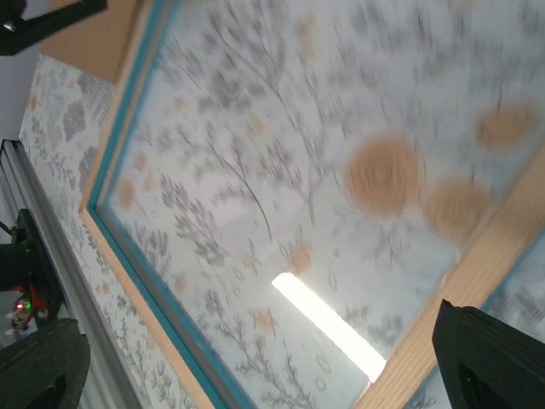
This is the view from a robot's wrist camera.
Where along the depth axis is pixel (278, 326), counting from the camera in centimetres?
22.1
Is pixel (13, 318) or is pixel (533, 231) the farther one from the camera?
pixel (13, 318)
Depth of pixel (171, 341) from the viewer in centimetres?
25.7
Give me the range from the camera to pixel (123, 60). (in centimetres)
36.4
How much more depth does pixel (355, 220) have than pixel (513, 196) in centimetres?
5.7
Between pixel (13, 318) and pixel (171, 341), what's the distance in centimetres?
34.5
